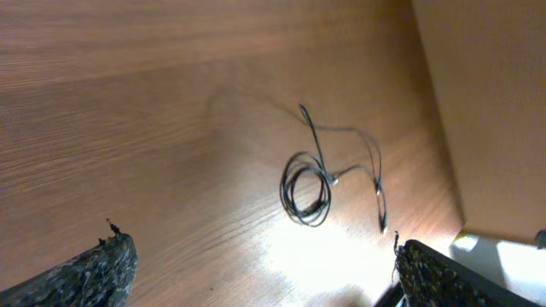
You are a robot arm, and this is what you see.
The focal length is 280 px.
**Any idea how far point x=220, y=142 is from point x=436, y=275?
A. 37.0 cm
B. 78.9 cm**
A. 37.0 cm

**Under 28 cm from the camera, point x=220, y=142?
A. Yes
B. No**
B. No

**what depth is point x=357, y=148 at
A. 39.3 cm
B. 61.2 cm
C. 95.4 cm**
B. 61.2 cm

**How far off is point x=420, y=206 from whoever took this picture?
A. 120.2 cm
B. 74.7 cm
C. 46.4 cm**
B. 74.7 cm

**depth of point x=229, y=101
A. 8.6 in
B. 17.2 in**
B. 17.2 in

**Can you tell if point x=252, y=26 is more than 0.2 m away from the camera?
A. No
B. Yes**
B. Yes

